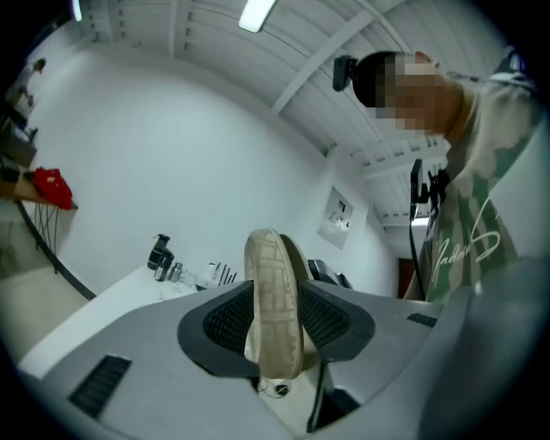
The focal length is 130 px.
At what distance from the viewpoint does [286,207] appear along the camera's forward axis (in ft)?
4.32

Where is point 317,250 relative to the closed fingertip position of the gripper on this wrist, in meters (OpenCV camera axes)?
(0.406, 0.252, 1.097)

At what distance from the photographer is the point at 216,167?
1037mm

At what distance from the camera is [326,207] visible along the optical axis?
128.4 centimetres

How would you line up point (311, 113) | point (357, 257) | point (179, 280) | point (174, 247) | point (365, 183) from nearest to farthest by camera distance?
point (179, 280) < point (174, 247) < point (311, 113) < point (357, 257) < point (365, 183)

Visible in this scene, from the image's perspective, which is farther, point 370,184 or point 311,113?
point 370,184

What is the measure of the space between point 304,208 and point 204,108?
149.7 centimetres

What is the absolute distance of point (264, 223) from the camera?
1.20 meters

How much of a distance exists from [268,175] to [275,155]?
10.37 inches

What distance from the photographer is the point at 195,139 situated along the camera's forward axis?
951mm

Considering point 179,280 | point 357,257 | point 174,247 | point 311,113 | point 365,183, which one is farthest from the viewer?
point 365,183

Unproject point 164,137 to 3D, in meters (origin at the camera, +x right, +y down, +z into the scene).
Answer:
(-0.966, -0.714, 0.824)

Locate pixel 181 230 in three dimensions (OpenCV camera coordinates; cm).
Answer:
(-73.6, 9.2, 90.1)

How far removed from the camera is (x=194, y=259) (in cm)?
92.7

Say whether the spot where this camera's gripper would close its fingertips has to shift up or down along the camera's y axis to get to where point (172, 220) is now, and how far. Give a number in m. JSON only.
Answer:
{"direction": "up", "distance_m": 0.043}

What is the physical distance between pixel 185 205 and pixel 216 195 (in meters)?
0.27

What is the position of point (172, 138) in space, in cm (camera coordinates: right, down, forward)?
(-89.9, -70.7, 85.7)

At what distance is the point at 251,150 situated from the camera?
1181 millimetres

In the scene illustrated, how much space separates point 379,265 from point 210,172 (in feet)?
11.43

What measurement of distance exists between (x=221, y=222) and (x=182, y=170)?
1.799 feet

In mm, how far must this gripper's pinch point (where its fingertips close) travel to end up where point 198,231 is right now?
1052

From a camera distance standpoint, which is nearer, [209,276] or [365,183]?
[209,276]

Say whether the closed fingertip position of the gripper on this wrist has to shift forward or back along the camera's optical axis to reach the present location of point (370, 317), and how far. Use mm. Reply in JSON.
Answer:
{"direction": "back", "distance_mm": 65}

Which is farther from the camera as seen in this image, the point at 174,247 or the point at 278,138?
the point at 278,138

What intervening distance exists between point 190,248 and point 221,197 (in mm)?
495

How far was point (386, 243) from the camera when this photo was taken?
262.2 cm

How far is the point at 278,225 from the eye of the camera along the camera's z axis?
49.87 inches
